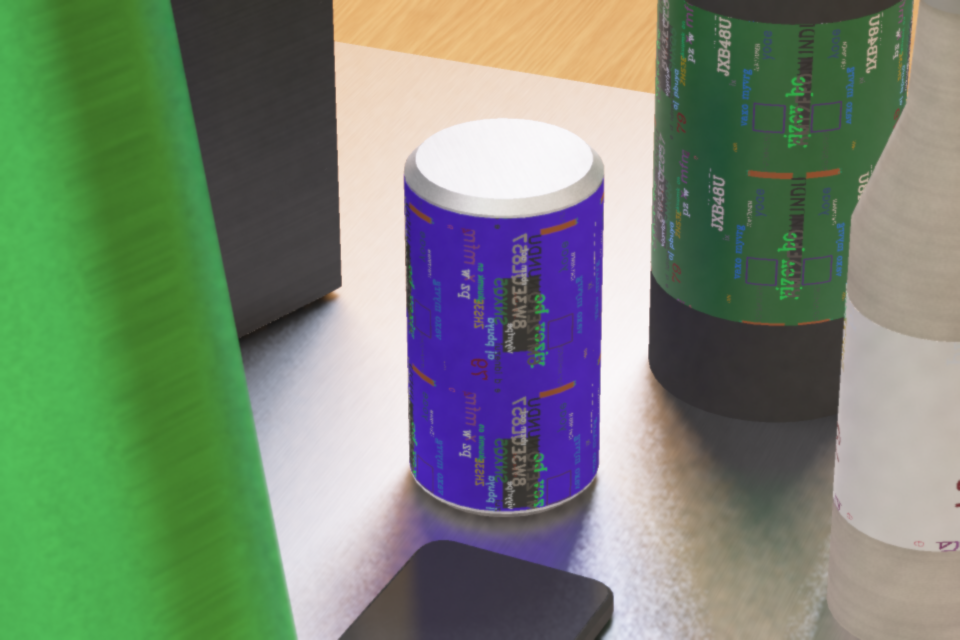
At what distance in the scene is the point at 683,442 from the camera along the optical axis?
105.2cm

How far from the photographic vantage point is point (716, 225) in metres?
1.031

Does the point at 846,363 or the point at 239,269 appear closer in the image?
the point at 846,363

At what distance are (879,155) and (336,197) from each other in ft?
0.709

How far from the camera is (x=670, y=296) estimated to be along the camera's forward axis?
1062mm

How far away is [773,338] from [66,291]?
2.077ft

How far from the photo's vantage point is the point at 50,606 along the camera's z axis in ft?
1.465

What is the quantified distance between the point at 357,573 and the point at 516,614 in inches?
2.49

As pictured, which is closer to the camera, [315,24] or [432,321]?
[432,321]

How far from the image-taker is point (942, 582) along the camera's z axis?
92.8 centimetres

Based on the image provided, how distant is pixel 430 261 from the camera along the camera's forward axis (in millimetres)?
969

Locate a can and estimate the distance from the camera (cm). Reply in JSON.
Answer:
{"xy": [504, 315], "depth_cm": 96.7}

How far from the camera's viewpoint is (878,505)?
92.1 centimetres

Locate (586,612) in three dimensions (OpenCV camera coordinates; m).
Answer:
(0.034, 0.093, 0.949)

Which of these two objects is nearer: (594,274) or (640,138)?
(594,274)

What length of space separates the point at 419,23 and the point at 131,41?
2580 mm

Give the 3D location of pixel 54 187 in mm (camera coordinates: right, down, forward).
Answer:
(-61, -19, 429)

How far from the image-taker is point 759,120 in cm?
100.5
